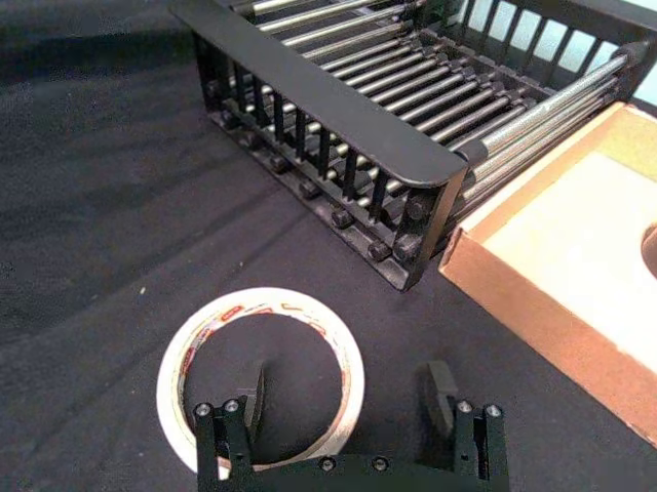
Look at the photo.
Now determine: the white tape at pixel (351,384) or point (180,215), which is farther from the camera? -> point (180,215)
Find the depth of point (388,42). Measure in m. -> 0.393
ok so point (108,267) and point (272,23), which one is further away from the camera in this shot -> point (272,23)
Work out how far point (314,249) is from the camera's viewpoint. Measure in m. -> 0.245
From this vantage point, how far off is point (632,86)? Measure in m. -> 0.290
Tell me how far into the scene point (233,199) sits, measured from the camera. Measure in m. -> 0.269
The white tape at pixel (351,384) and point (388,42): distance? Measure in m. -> 0.342
